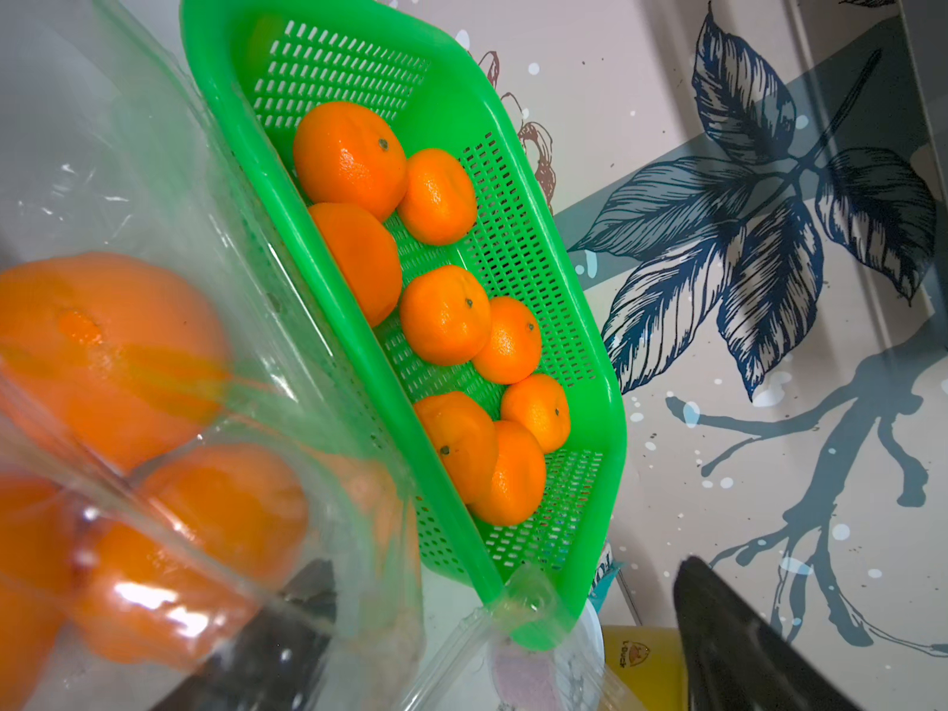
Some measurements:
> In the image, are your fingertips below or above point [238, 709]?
above
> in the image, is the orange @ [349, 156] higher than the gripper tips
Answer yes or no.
yes
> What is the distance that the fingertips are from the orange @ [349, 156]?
9.7 in
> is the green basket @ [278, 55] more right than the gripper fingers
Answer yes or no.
no
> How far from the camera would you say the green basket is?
8.4 in
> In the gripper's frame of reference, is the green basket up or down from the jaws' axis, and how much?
4.9 in up
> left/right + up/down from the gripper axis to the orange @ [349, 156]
4.0 in left / 3.1 in up
